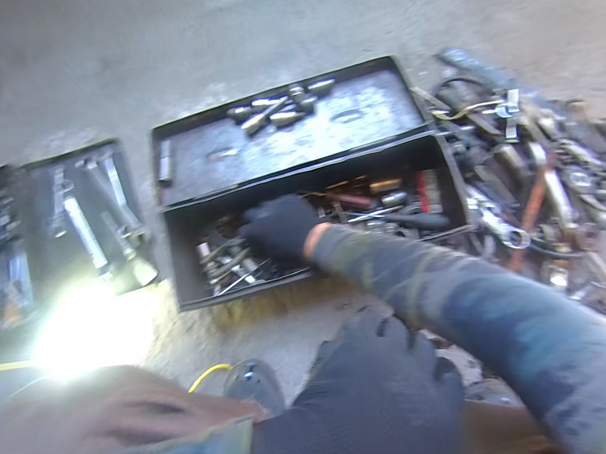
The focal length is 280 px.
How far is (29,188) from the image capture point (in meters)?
0.582

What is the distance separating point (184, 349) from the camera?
0.541 meters

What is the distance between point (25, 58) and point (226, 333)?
2.582 ft

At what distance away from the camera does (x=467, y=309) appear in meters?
0.211

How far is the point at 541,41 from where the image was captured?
60.5 centimetres

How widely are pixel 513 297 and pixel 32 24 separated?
3.408 ft

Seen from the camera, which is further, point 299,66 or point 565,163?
point 299,66

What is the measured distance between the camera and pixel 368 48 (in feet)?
1.965

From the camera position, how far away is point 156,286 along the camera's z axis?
56.2 centimetres

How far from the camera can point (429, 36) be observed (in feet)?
1.922

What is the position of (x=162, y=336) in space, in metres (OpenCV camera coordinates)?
(-0.277, 0.215, 0.551)

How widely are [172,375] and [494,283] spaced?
56.5 cm

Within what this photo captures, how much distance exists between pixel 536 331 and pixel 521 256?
1.293ft

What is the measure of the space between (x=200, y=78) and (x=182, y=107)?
0.270ft

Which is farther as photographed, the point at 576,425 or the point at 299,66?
the point at 299,66

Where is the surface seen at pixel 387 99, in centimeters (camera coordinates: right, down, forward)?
(14.3, -21.6, 47.3)

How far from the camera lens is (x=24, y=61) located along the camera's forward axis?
25.64 inches

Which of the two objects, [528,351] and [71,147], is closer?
[528,351]

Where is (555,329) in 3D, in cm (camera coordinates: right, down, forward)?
(15.8, 6.5, 17.5)

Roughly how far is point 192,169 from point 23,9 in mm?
622

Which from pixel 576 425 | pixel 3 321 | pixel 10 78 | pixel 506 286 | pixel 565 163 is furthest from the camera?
pixel 10 78

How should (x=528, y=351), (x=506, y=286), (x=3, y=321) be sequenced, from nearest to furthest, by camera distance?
(x=528, y=351)
(x=506, y=286)
(x=3, y=321)

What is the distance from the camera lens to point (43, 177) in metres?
0.585
